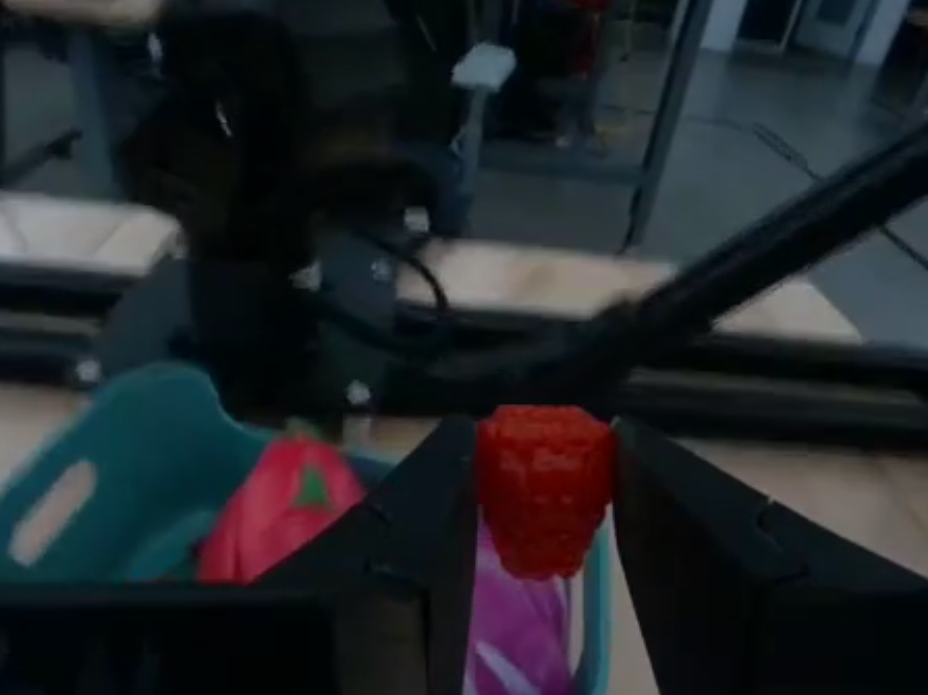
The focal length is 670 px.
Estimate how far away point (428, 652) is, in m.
0.063
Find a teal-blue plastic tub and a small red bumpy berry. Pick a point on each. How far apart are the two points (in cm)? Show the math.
Teal-blue plastic tub: pixel (123, 478), depth ~ 21.4 cm
Small red bumpy berry: pixel (542, 486), depth ~ 9.8 cm
Gap across the image ~ 12.6 cm
Depth gap = 21.4 - 9.8 = 11.6 cm
Distance = sqrt(gap across the image**2 + depth gap**2) = sqrt(12.6**2 + 11.6**2) = 17.1 cm
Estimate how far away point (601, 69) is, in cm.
297.3
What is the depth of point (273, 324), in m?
0.288
